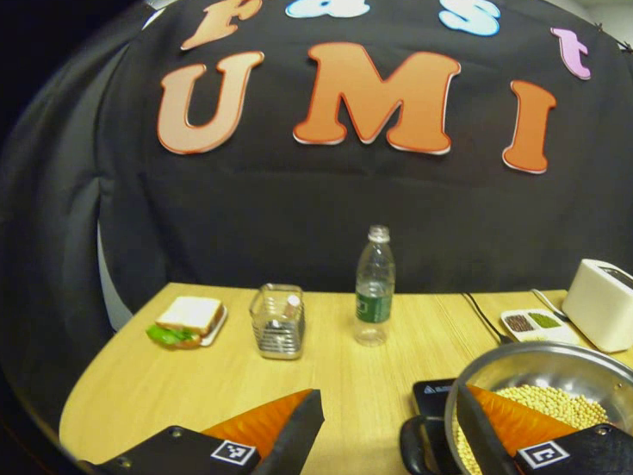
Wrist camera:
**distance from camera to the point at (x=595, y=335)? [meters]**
0.292 m

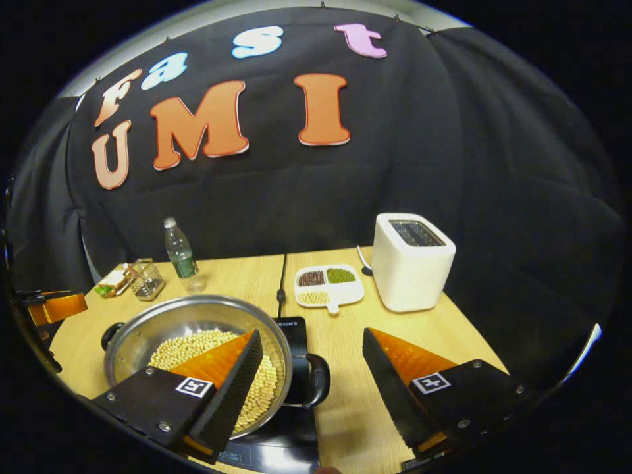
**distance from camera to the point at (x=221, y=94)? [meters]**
0.482 m

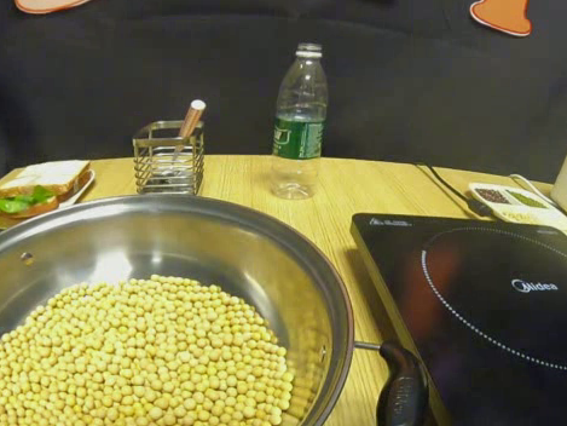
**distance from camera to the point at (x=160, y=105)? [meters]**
0.705 m

